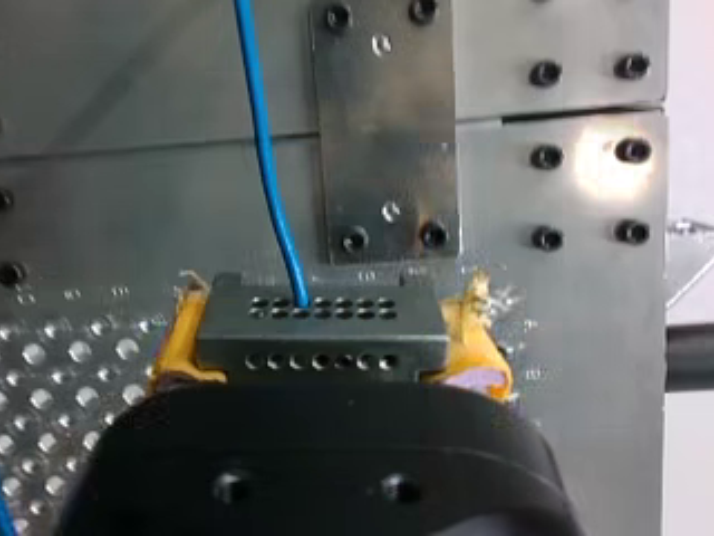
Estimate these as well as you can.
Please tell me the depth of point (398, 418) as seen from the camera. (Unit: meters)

0.082 m

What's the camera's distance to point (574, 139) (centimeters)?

25.0 cm

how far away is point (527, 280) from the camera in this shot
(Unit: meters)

0.261 m

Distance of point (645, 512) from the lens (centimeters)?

27.6 cm

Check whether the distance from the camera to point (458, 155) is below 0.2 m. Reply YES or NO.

NO

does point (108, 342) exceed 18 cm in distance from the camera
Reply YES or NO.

YES

